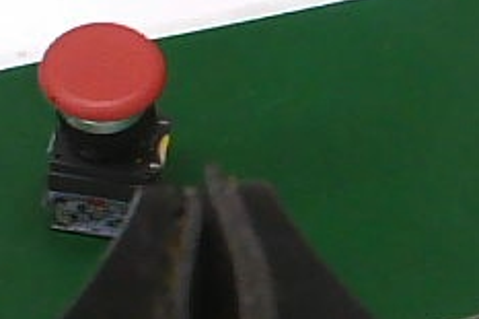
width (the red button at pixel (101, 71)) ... 4 cm
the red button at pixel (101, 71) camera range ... 31 cm
